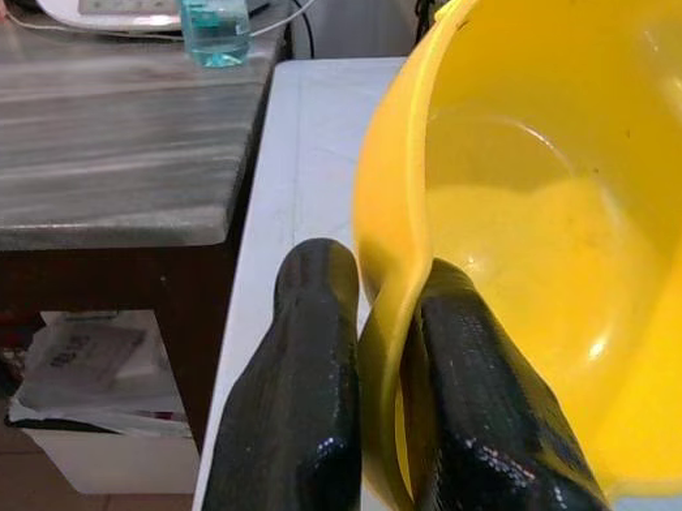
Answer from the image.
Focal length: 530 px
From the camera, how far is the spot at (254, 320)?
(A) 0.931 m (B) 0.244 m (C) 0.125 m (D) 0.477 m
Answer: B
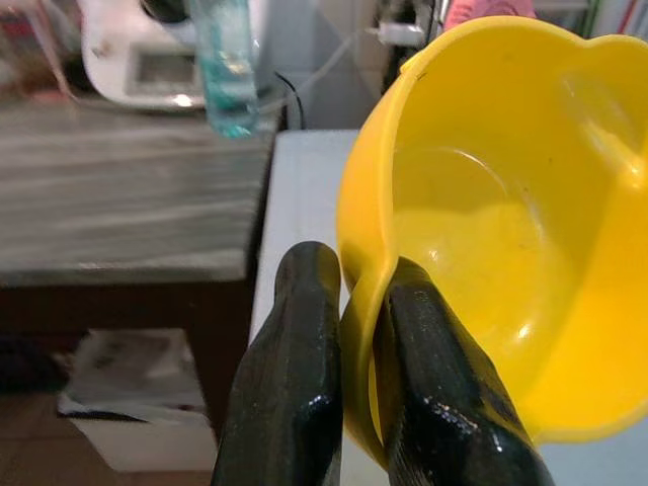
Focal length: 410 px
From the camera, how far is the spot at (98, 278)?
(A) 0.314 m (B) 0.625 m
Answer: A
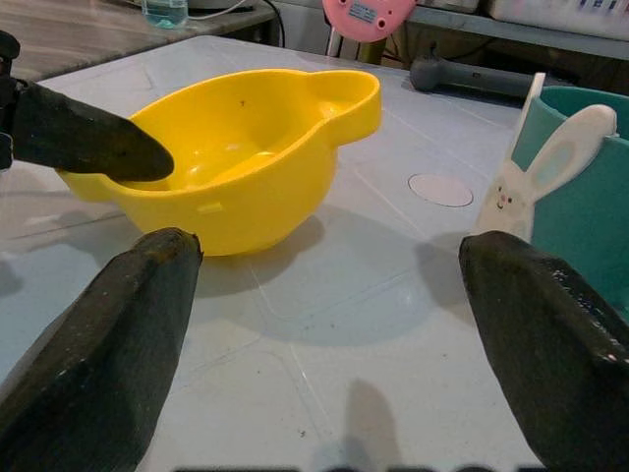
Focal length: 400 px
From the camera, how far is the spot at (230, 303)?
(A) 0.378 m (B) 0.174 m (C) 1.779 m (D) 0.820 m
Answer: B
